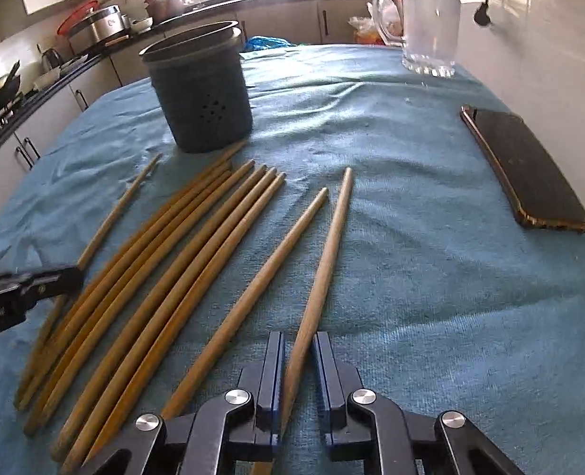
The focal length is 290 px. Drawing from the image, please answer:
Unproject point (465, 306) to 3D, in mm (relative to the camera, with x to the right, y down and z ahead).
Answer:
(88, 33, 126)

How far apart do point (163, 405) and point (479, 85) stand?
1.543ft

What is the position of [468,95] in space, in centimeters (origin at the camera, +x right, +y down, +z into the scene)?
(21.1, -17.9, 27.7)

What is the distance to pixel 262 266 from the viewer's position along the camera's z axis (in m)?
0.15

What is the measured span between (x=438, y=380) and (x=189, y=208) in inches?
6.97

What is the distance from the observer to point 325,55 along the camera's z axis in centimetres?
38.9

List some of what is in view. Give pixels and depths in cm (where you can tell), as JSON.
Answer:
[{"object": "dark phone", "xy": [527, 170], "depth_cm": 17.5}, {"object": "dark perforated holder", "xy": [201, 89], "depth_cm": 19.1}, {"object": "teal cloth", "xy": [465, 269], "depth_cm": 13.9}, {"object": "clear glass pitcher", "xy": [431, 22]}]

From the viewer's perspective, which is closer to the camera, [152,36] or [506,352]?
[506,352]

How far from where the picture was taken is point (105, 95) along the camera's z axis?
0.48 meters

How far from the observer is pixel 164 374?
0.12 m

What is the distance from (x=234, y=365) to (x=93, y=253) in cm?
14.4

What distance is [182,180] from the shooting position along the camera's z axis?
0.706 feet

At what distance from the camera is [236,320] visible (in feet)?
0.43

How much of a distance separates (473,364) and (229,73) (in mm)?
245

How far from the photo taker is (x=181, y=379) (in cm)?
11.9

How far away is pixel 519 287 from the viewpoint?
0.412 ft

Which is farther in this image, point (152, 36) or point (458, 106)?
point (152, 36)
